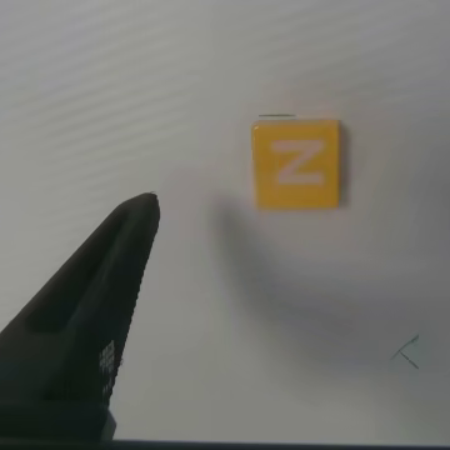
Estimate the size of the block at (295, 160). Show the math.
Actual size ≈ 3.0 cm
Endpoints: (295, 120), (295, 208)
Apparent size = 208 - 120 = 88 px
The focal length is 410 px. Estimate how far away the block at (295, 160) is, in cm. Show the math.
Depth = focal length · actual size / apparent size = 410 · 3.0 / 88 = 14.0 cm
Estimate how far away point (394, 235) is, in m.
0.16
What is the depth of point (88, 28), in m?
0.14
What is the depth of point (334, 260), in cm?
16.7
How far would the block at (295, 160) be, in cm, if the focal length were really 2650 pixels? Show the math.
Depth = focal length · actual size / apparent size = 2650 · 3.0 / 88 = 90.3 cm
